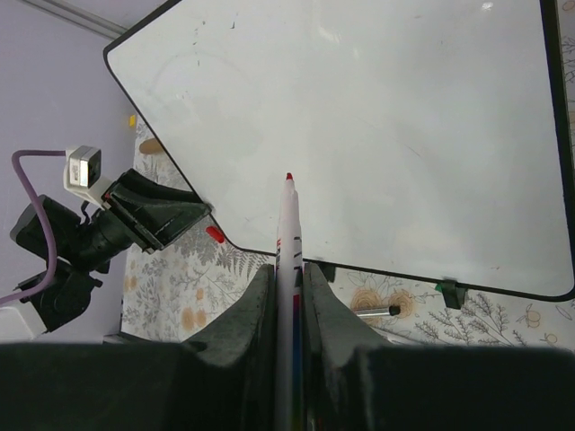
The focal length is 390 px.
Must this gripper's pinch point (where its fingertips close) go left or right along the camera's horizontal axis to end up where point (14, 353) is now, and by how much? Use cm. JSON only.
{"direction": "left", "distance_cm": 2.5}

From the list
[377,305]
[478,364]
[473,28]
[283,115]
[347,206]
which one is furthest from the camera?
[377,305]

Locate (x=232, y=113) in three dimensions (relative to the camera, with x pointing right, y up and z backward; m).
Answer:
(-0.049, 0.091, -0.349)

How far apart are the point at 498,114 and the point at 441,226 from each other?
119 mm

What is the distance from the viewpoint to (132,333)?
798 mm

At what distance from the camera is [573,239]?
0.791 ft

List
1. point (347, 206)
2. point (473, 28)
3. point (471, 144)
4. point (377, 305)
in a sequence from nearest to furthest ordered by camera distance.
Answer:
point (473, 28)
point (471, 144)
point (347, 206)
point (377, 305)

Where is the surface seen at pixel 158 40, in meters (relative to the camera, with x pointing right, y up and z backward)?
(-0.114, 0.154, -0.344)

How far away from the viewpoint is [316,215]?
38.5 centimetres

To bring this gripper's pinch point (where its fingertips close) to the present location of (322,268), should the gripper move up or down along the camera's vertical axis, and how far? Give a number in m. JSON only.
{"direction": "down", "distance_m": 0.041}

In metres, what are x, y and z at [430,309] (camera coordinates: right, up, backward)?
(0.140, -0.092, -0.376)

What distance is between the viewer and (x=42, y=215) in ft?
1.524

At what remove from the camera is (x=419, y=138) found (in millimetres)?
281

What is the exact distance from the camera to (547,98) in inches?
7.90

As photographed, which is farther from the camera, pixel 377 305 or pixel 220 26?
pixel 377 305

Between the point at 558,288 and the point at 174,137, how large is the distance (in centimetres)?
38.4

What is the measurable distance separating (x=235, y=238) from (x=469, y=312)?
11.90 inches

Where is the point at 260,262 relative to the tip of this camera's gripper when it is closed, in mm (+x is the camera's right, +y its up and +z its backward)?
(-40, -47, -405)

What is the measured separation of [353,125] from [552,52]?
136 millimetres

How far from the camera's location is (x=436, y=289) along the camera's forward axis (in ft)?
1.193

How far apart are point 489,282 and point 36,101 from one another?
92.1 cm

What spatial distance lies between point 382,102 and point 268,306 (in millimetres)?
217

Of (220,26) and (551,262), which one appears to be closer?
(551,262)

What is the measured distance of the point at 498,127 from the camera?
23.2 centimetres

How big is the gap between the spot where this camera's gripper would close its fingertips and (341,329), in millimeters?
69

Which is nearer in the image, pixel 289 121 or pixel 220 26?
pixel 220 26

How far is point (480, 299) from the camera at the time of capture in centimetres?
34.6
